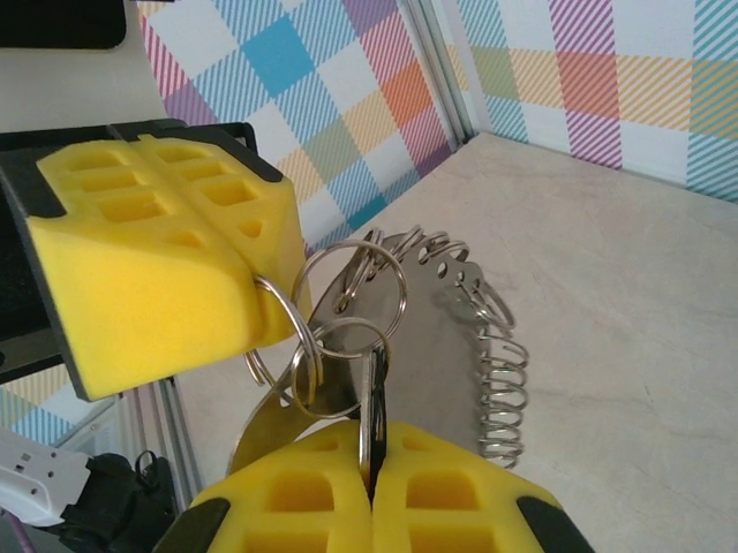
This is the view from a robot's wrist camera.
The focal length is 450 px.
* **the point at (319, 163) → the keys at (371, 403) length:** 75.3 centimeters
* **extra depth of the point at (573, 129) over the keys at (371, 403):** 58.4 centimeters
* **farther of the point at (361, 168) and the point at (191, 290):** The point at (361, 168)
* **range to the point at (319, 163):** 79.2 centimeters
